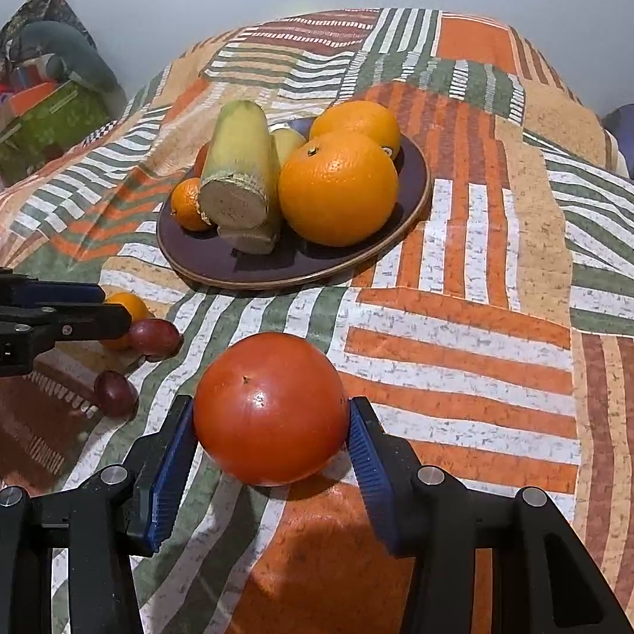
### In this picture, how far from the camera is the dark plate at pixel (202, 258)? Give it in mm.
220

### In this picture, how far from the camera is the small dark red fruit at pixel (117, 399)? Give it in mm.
163

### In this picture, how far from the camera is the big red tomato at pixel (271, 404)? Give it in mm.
98

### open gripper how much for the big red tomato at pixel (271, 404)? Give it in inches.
1.8

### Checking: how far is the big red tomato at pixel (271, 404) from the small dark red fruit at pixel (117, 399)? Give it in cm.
9.9

